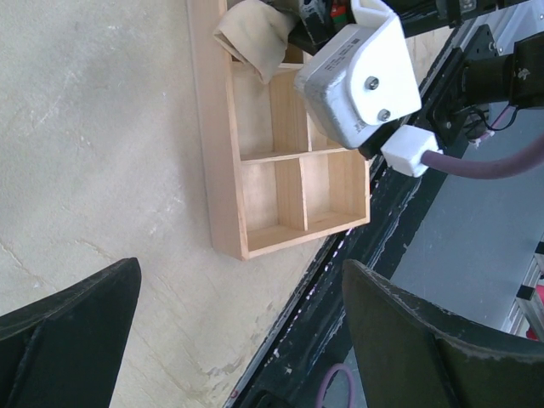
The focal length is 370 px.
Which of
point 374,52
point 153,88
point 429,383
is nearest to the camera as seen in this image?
point 429,383

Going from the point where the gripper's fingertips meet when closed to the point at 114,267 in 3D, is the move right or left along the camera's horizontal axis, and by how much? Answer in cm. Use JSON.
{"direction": "left", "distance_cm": 4.2}

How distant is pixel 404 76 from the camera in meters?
0.16

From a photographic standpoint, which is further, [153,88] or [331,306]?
[331,306]

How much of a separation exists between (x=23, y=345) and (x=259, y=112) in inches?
12.24

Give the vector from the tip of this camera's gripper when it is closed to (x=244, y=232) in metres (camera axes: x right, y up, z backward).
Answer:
(-0.010, 0.002, -0.150)

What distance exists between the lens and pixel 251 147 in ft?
1.16

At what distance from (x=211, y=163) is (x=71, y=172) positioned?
10.8 cm

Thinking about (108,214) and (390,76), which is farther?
(108,214)

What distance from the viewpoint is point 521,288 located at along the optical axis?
2.537 feet

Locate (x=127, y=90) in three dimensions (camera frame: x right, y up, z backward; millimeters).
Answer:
(-113, 89, -281)

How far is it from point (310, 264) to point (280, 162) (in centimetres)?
12.9

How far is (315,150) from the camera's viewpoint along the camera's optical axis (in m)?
0.35

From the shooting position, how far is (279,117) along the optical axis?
35.4 cm

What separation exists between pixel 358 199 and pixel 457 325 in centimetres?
31.5

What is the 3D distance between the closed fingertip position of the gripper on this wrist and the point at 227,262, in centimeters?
21.1

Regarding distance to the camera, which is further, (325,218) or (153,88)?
(325,218)

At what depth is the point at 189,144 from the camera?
1.040 ft

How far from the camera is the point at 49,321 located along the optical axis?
8.1 cm

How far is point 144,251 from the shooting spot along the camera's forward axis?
0.996 ft

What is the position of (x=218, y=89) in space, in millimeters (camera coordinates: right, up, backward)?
(-42, 89, -283)

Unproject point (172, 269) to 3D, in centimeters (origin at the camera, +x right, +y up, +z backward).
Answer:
(-8.8, -5.7, -32.1)

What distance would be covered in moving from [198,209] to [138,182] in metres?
0.06

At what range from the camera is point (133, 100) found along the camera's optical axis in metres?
0.28

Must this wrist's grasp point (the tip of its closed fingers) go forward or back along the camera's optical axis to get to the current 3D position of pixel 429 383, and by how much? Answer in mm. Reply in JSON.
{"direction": "back", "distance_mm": 73}

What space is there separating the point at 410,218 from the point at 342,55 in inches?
15.90

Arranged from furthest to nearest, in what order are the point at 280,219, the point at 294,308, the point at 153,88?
the point at 294,308, the point at 280,219, the point at 153,88
